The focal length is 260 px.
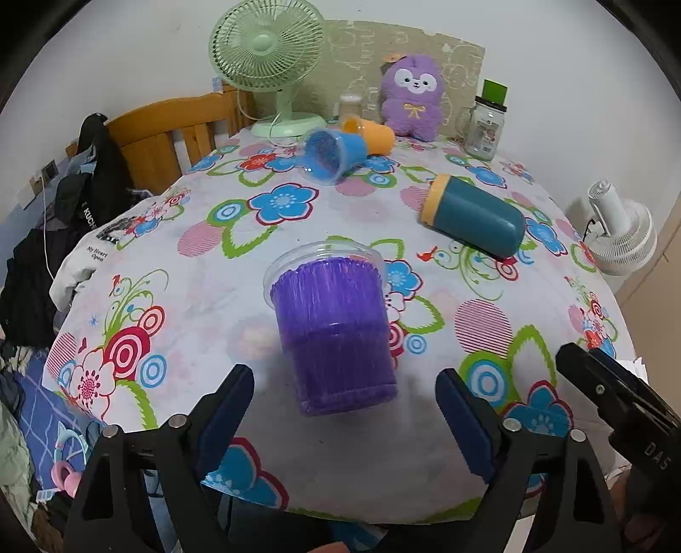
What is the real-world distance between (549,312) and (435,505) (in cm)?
21.3

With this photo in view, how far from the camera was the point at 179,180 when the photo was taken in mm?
346

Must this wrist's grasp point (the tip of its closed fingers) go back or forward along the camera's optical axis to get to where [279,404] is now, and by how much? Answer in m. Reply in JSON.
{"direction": "forward", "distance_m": 0.023}

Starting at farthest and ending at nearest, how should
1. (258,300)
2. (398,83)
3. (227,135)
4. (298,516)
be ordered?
(227,135)
(398,83)
(258,300)
(298,516)

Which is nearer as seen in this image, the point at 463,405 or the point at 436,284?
the point at 463,405

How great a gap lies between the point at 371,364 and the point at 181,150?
88.9 centimetres

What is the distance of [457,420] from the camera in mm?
84

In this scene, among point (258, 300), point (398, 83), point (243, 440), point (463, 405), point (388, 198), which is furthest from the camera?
point (398, 83)

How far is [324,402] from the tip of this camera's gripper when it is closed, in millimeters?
24

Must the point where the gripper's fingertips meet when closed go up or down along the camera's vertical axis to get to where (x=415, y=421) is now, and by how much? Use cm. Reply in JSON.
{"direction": "down", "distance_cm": 4.5}

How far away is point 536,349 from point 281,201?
0.31 metres

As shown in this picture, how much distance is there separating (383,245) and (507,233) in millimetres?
129

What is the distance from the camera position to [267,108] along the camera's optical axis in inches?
21.45

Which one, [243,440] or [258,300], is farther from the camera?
[258,300]

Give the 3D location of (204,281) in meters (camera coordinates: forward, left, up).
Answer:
(0.213, 0.125, 0.014)

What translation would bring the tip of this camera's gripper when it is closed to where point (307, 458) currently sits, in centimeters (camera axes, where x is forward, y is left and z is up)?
(0.2, 2.1, -6.1)

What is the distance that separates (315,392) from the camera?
11.5 centimetres

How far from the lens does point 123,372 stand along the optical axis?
15.0 cm

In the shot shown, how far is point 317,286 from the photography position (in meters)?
0.12

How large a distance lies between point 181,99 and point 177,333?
2.385 ft

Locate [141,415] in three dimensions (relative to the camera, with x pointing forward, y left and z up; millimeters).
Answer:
(133, 145, -86)

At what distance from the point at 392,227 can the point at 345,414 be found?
19.4 cm

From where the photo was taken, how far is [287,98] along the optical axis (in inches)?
17.24

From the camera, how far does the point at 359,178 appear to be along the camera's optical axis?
336 mm

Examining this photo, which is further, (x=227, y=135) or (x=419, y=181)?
(x=227, y=135)

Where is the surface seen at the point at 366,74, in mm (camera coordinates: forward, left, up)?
(456, -57, 532)

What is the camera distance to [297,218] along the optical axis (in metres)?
0.27
